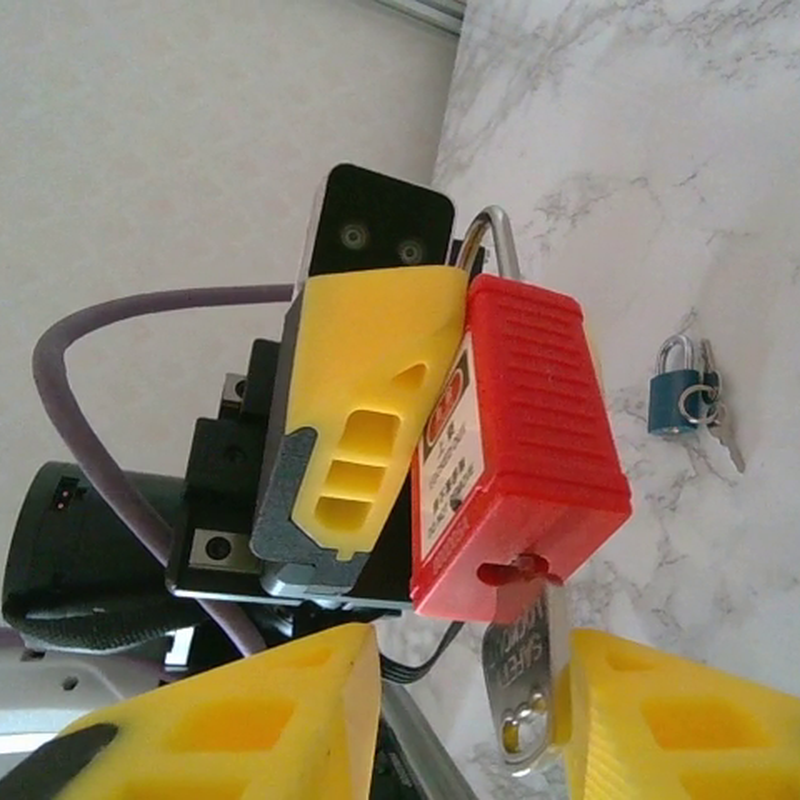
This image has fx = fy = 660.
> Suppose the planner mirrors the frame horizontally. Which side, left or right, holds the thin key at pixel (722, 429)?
left
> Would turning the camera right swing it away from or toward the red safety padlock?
toward
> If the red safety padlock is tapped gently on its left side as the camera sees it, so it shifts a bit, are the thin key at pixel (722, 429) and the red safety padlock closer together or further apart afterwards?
closer together
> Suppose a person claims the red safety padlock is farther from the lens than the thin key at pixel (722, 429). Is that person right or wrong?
wrong
